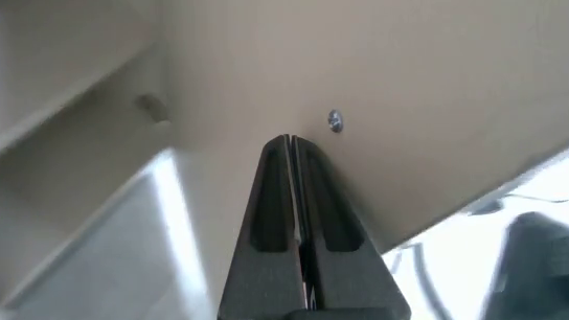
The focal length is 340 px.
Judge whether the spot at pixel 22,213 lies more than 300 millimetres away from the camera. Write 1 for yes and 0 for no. 1
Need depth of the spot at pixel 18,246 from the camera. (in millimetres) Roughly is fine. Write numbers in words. five hundred thirty-eight millimetres
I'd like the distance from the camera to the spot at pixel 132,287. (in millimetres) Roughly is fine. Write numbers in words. seven hundred millimetres
